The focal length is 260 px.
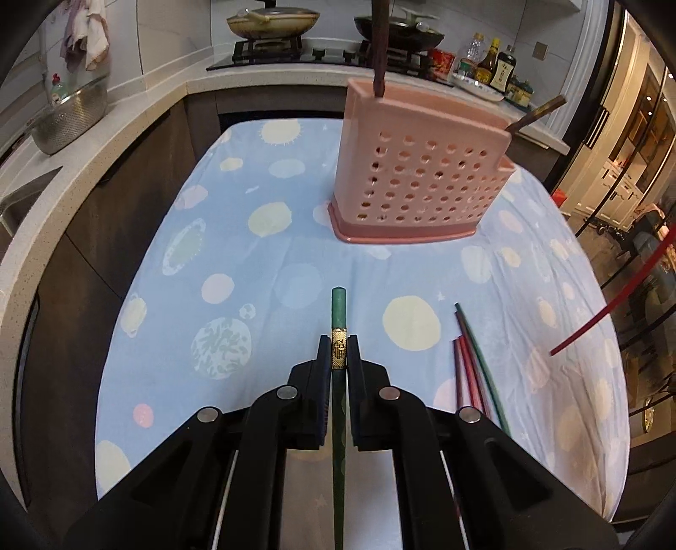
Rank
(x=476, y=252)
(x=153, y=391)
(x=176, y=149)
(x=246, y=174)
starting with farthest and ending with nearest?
(x=176, y=149), (x=246, y=174), (x=476, y=252), (x=153, y=391)

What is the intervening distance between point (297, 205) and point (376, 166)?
115 millimetres

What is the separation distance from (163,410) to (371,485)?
163 mm

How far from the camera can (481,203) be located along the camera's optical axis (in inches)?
9.71

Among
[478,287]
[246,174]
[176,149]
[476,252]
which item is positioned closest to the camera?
[478,287]

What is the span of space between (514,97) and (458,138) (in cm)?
108.9

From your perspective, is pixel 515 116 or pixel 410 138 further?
pixel 515 116

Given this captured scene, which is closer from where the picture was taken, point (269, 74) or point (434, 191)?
point (434, 191)

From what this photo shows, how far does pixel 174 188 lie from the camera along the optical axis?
56.4 centimetres

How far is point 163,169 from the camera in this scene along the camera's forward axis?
48.7 centimetres

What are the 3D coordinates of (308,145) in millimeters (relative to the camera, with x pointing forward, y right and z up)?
(348, -44, 190)

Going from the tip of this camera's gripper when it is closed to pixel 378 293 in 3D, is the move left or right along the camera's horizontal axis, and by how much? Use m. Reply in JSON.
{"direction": "right", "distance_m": 0.035}

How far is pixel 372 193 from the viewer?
0.212m

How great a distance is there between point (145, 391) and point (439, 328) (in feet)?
0.836

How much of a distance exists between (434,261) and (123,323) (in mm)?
314

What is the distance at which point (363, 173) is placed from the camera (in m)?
0.194

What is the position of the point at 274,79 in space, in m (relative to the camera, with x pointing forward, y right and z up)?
(0.502, -0.160, 0.486)

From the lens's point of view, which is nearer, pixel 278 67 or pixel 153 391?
pixel 153 391

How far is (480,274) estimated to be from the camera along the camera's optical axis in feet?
0.841

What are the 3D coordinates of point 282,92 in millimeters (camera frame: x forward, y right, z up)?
(544, -146, 472)

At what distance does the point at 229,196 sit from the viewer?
275 mm

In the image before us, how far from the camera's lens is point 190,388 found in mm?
160

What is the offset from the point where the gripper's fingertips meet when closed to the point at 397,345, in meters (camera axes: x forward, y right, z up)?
(0.071, 0.048, -0.023)

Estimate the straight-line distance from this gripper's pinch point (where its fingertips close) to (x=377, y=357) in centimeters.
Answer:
7.7

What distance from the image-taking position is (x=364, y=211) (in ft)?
0.746

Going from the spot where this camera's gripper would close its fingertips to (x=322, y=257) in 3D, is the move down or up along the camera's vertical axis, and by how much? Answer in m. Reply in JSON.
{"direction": "up", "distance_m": 0.051}

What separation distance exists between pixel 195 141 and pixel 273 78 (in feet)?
1.008
